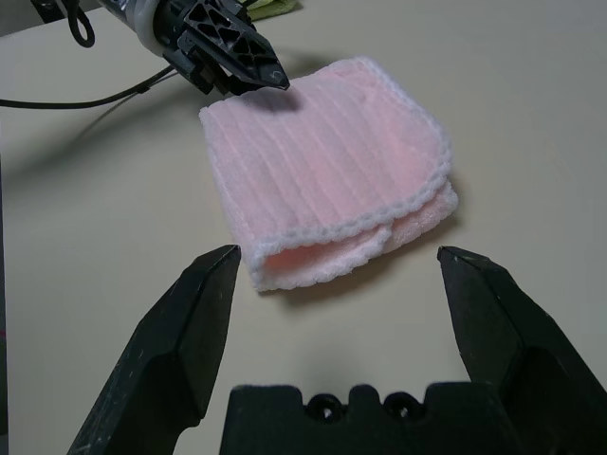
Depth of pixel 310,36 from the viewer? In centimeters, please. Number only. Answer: 41.2
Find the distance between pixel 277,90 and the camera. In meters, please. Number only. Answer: 0.281
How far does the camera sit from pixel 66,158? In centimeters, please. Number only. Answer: 31.0
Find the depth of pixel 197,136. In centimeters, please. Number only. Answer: 30.9
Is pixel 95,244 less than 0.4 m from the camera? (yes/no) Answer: Yes
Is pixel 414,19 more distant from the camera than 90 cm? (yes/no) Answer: No
